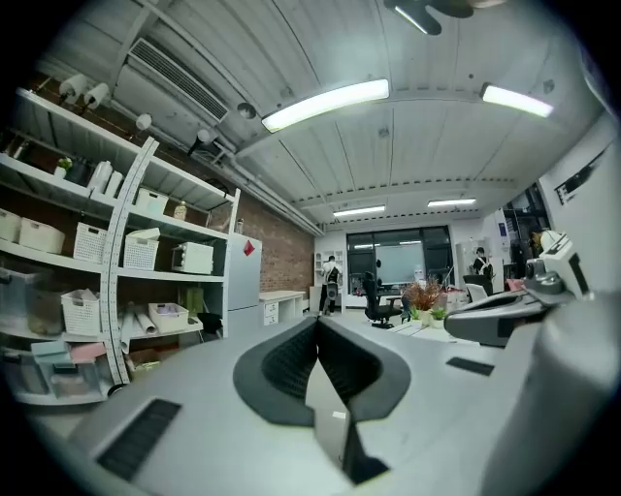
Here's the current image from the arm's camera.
Which is closer: point x=230, y=242, point x=388, y=228? -> Point x=230, y=242
Length of the straight line joining point x=310, y=313 and point x=321, y=201 (feet)? No need to be exact. -> 10ft
If I'm looking through this camera, how far away is point x=310, y=313 (feet)? No need to be exact. -> 13ft
depth from camera for point x=309, y=188
[feet] No need to be exact. -> 10ft
Of point x=326, y=254 and point x=271, y=241, which has the smaller depth? -> Point x=271, y=241
Is point x=321, y=201 nearer than 5ft to the camera or not? -> No
